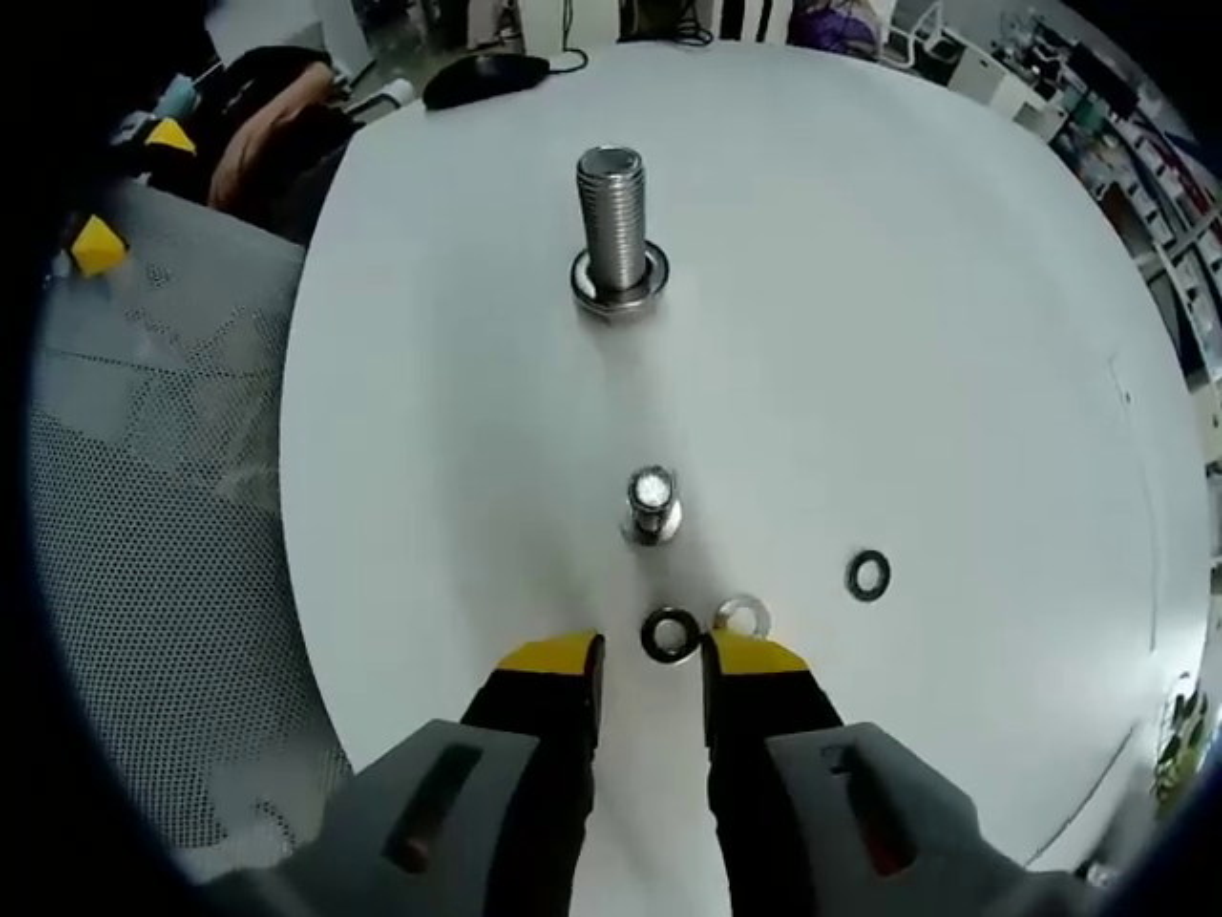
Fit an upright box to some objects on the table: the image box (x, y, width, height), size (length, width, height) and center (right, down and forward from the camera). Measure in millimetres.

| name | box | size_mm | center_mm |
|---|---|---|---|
| silver metal bolt | [571, 147, 97, 172] | [35, 23, 73] | [2, -68, 124] |

